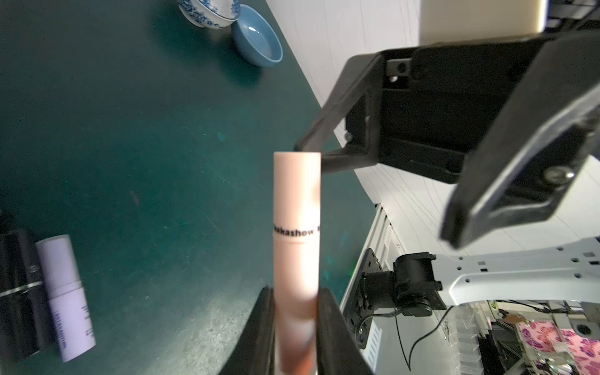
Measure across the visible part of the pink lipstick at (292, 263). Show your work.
True span ≈ 1.8 cm
Edge pixels: (273, 263), (319, 263)
Apparent span = 319 − 273 = 46 px
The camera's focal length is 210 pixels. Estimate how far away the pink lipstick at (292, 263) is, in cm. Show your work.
Distance from the camera = focal length × true span / apparent span = 210 × 1.8 / 46 = 8.2 cm
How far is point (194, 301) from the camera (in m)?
0.22
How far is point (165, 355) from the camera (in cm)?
18.8
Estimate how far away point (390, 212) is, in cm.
67.0
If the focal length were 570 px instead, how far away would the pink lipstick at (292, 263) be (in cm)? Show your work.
Distance from the camera = focal length × true span / apparent span = 570 × 1.8 / 46 = 22.3 cm
